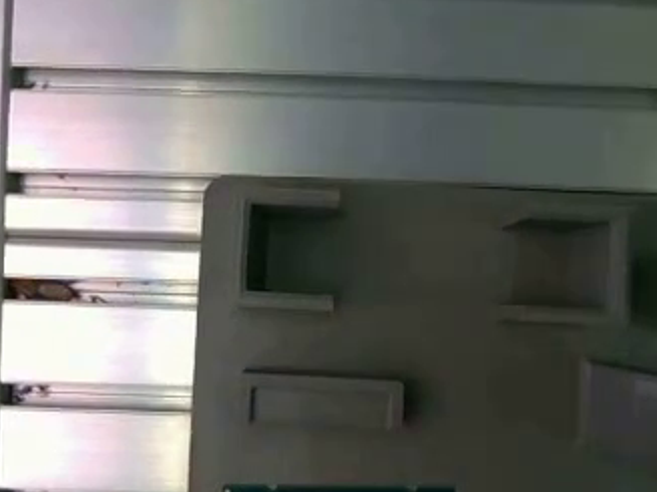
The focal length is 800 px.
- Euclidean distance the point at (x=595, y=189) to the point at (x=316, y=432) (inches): 5.4
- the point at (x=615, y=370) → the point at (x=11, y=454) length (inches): 8.6
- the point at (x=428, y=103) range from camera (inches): 11.9
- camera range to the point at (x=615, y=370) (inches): 10.6
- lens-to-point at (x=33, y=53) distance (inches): 11.7
